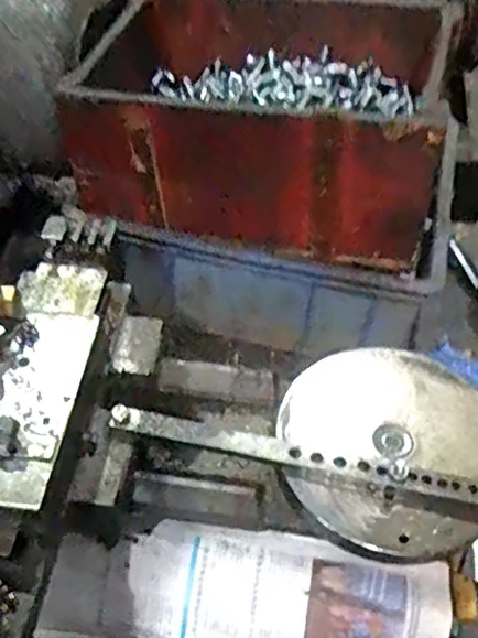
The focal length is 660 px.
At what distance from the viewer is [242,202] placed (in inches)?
26.29

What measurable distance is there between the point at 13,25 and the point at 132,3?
15.0 centimetres

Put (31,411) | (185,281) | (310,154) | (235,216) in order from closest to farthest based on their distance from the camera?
(31,411) → (310,154) → (235,216) → (185,281)

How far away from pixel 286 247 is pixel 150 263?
156 millimetres

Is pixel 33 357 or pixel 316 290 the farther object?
pixel 316 290

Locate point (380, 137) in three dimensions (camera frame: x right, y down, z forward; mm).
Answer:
(115, -146, 579)

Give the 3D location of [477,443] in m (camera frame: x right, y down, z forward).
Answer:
(0.198, 0.104, 0.552)

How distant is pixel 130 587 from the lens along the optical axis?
1.855 ft

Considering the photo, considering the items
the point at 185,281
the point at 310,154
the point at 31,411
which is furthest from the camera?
the point at 185,281

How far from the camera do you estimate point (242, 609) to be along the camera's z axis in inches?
21.73

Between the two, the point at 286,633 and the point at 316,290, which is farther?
the point at 316,290

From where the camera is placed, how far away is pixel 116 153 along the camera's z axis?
66.3 centimetres

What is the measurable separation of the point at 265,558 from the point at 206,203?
35.0cm

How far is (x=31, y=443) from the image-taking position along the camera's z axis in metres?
0.452

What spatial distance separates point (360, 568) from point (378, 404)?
144 mm

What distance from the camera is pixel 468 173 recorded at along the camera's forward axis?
109.1cm

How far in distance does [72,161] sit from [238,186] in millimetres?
175

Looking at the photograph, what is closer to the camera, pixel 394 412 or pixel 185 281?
pixel 394 412

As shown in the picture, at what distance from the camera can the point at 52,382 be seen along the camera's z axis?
49.7 cm

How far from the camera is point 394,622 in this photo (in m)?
0.544

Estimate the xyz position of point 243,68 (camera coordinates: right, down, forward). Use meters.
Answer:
(0.004, -0.276, 0.792)

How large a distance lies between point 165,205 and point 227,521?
33.4cm

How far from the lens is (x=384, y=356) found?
23.68 inches
